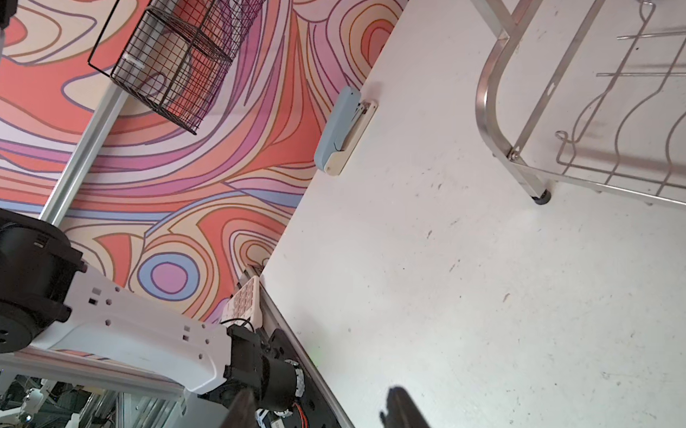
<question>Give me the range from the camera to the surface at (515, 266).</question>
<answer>39cm.</answer>
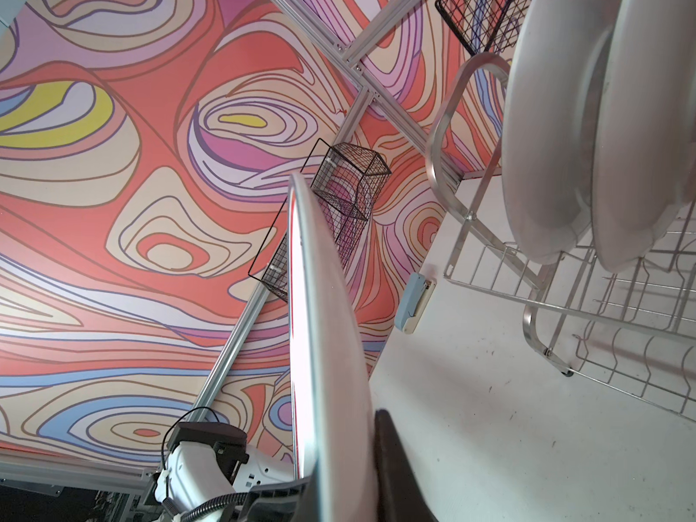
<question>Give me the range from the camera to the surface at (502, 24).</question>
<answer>48cm.</answer>
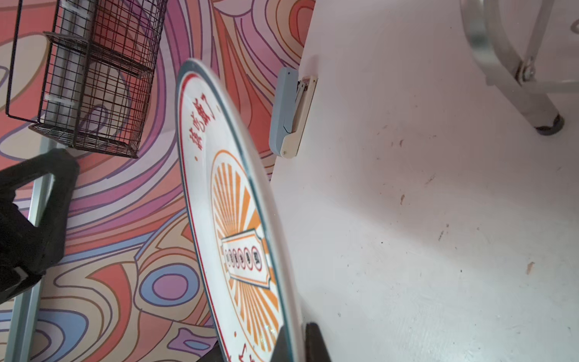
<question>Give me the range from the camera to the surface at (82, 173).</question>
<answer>47cm.</answer>
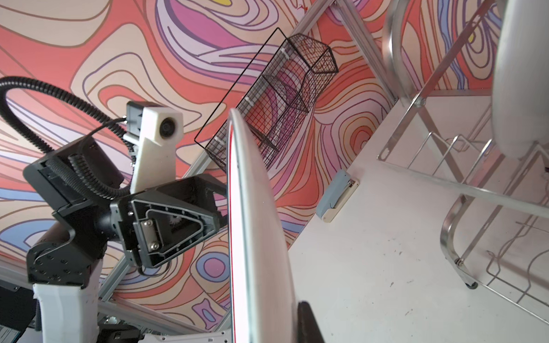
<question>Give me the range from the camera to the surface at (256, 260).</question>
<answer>7cm.</answer>
